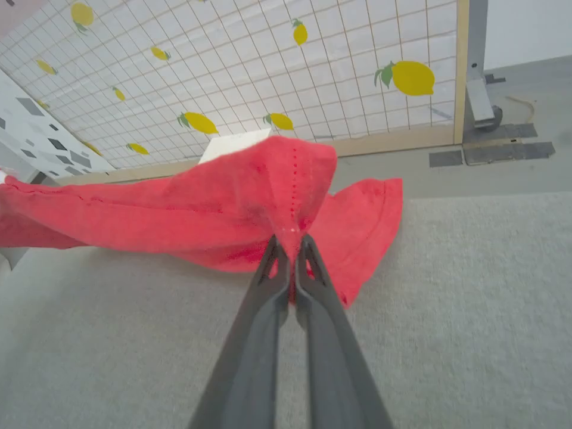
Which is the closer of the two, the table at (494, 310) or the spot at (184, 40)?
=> the table at (494, 310)
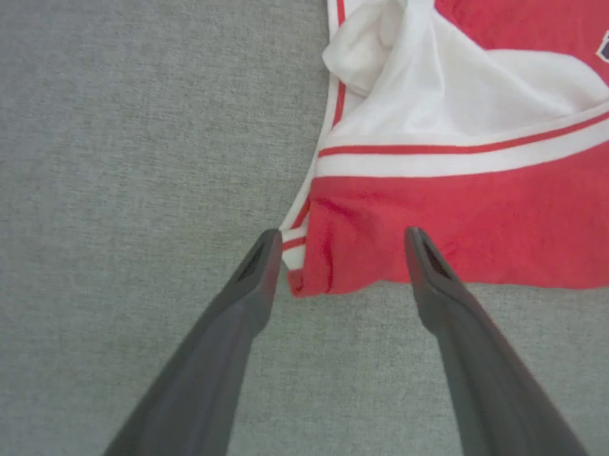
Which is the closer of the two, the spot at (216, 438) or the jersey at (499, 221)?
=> the spot at (216, 438)
